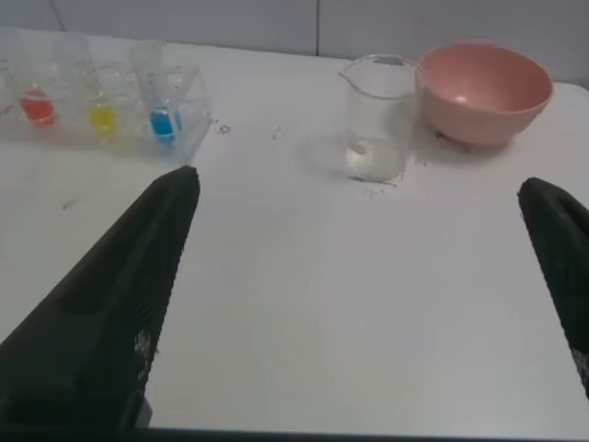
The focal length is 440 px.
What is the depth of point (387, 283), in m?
0.38
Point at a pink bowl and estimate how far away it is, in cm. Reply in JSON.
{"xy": [488, 86], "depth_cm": 53.5}
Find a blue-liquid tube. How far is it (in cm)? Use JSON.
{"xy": [146, 52], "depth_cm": 40.2}
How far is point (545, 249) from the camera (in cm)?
10.6
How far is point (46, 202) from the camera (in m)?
0.43
